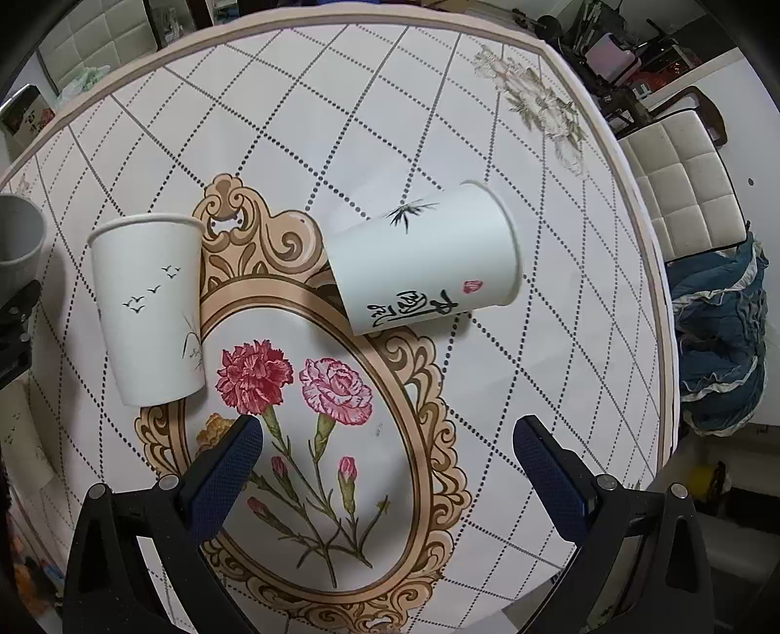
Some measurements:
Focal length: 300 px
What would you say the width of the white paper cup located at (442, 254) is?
about 5.7 centimetres
